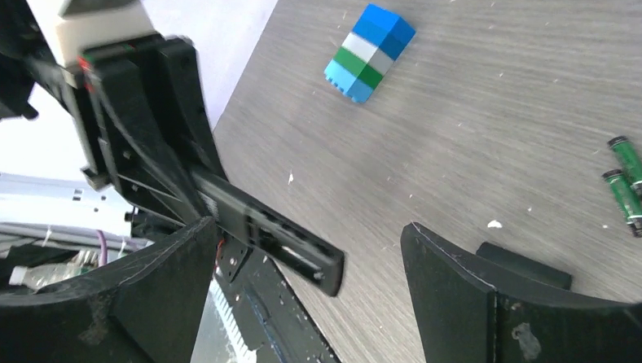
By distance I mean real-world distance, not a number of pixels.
How far do you reckon point (98, 34) is from point (108, 340)?

18 cm

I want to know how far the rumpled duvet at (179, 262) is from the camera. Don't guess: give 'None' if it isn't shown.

None

Find any batteries. Give the pixel, then the depth in centimetres. Don't guess: give 'None' if it isn't shown.

(625, 199), 22 cm

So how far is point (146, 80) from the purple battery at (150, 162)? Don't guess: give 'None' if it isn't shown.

None

